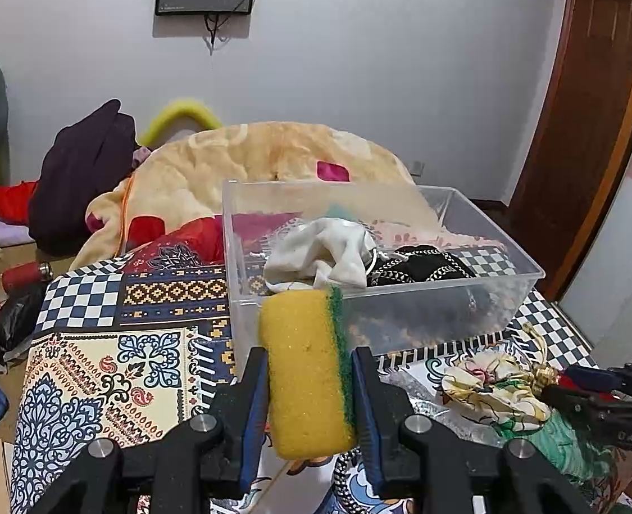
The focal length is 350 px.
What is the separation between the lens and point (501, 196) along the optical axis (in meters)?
2.285

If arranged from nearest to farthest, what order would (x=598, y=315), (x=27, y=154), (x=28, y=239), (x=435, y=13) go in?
1. (x=28, y=239)
2. (x=598, y=315)
3. (x=27, y=154)
4. (x=435, y=13)

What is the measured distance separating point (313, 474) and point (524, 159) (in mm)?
2543

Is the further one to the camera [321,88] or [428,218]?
[321,88]

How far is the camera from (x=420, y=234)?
0.397 m

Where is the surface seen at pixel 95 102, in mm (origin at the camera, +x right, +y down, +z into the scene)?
(-967, -696, 1188)

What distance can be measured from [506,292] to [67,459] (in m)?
0.342

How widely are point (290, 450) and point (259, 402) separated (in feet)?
0.073

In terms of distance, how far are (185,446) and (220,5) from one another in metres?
1.508

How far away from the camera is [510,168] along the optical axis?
2151 millimetres

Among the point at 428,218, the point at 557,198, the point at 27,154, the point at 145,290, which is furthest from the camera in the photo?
the point at 557,198

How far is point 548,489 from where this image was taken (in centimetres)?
4.9

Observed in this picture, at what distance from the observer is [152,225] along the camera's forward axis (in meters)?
0.583

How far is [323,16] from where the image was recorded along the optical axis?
1286 mm

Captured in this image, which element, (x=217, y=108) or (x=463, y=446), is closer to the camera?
(x=463, y=446)

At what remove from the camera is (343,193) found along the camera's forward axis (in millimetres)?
341

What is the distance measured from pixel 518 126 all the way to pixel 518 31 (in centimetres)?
68.0

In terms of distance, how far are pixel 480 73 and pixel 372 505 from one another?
7.024 feet

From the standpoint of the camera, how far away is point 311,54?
138.8cm

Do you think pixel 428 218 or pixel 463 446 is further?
pixel 428 218

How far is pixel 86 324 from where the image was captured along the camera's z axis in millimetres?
240

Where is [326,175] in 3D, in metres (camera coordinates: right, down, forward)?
(0.025, -0.192, 0.797)

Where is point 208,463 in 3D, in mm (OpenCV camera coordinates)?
(-25, 47, 66)
